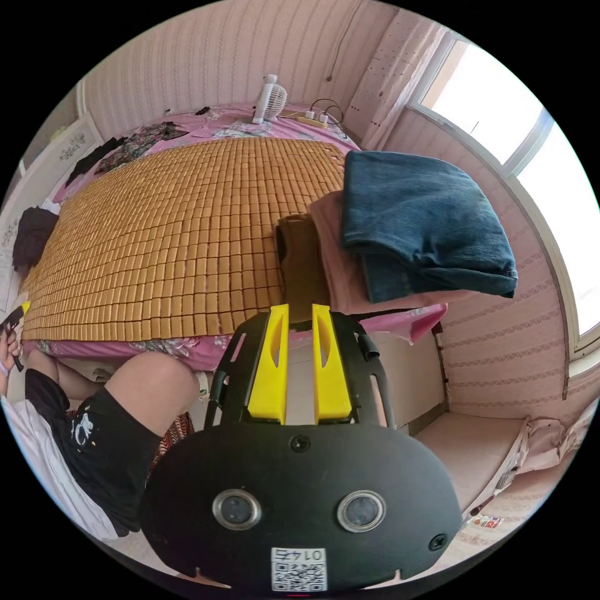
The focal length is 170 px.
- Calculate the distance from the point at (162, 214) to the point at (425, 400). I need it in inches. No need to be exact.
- Roughly 63 in in a straight line.
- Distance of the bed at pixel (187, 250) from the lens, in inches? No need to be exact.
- That's 12 in.
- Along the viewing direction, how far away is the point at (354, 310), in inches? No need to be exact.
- 9 in, roughly.
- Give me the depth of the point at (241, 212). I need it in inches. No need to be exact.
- It's 14 in away.
